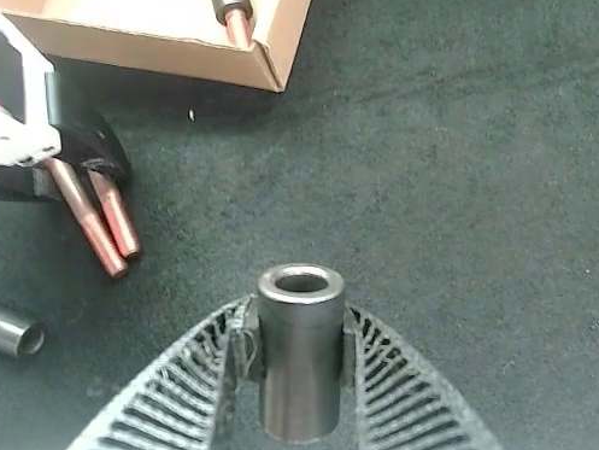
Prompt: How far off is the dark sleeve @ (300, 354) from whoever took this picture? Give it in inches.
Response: 4.8 in.

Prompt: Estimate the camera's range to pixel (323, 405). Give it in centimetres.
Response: 12.8 cm.

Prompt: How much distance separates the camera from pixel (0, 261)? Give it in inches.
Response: 10.8 in.

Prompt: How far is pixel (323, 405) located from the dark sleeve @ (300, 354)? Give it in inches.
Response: 0.6 in.

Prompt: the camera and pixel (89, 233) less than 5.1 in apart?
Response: Nope.

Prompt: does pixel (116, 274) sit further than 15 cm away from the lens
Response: Yep.

